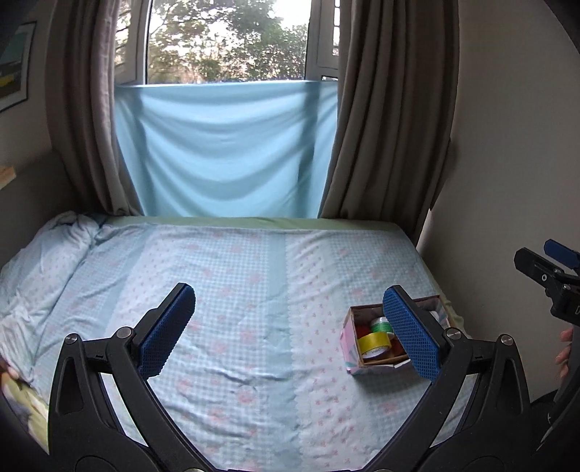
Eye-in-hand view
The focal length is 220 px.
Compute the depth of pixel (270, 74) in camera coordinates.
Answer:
0.783 metres or so.
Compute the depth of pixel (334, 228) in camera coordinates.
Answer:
0.982 metres or so.
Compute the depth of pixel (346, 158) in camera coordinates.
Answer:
0.866 metres or so.
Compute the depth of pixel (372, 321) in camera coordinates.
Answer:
0.553 metres or so.
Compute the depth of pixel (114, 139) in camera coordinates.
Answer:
0.681 metres or so.
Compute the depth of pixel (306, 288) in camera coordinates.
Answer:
0.722 metres or so.
